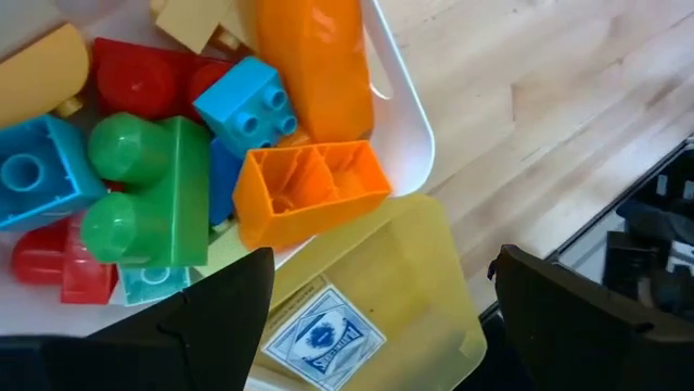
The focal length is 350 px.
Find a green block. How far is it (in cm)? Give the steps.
Position in the image: (145, 223)
Endpoints: (142, 267), (151, 121)
Apparent size = sqrt((151 - 142)**2 + (267 - 121)**2) = 146 px
Real size ~ 5.8 cm
Depth = focal length * real size / apparent size = 350 * 5.8 / 146 = 13.9 cm
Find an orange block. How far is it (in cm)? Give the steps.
Position in the image: (309, 186)
Endpoints: (235, 201), (390, 188)
Apparent size = sqrt((390 - 235)**2 + (201 - 188)**2) = 156 px
Real size ~ 7.4 cm
Depth = focal length * real size / apparent size = 350 * 7.4 / 156 = 16.6 cm
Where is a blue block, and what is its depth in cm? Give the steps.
Position in the image: (51, 185)
Endpoints: (21, 122), (57, 219)
Apparent size = sqrt((57 - 21)**2 + (219 - 122)**2) = 103 px
Real size ~ 3.5 cm
Depth = focal length * real size / apparent size = 350 * 3.5 / 103 = 11.9 cm
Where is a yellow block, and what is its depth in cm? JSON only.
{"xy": [45, 74], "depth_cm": 12.9}
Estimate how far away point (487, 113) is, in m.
0.29
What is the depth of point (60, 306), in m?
0.16
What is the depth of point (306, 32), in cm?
13.4
